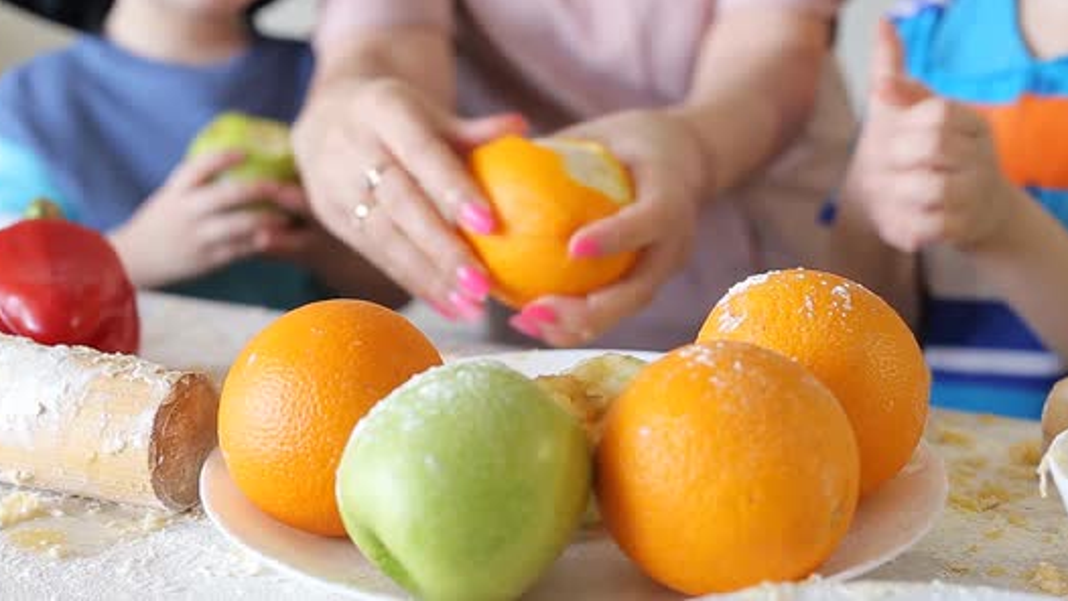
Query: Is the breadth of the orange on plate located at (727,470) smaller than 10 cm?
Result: Yep
